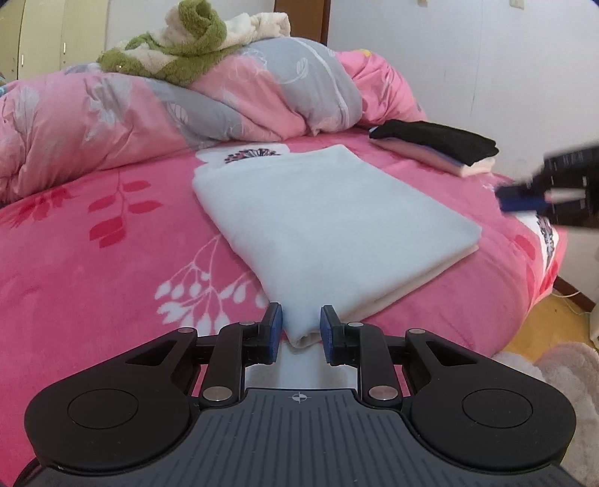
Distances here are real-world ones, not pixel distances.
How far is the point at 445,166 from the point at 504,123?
1001 mm

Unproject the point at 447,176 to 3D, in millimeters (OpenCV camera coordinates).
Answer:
(315, -151, 531)

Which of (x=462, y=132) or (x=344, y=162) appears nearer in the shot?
(x=344, y=162)

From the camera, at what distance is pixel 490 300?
0.214 metres

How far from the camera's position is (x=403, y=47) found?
1.336m

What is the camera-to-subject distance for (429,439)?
4.5 cm

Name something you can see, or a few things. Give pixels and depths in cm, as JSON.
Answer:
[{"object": "black garment", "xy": [438, 142], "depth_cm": 54.8}, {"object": "pink bed blanket", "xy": [94, 262], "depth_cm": 21.7}, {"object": "folded white garment", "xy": [326, 221], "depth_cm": 24.1}]

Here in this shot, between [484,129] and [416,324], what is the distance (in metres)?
1.493

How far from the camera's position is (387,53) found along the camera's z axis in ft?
4.746

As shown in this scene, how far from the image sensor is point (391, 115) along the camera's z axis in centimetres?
77.6

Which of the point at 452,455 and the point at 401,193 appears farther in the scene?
the point at 401,193

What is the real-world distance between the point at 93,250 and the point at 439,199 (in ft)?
1.531

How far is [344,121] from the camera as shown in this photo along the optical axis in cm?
70.8

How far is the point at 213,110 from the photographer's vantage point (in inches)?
18.86

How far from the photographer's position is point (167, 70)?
40.5 cm

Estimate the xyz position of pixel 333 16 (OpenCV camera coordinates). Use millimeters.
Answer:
(256, -1795, 1632)

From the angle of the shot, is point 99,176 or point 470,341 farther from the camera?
point 99,176

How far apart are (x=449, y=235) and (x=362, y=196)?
10.0cm
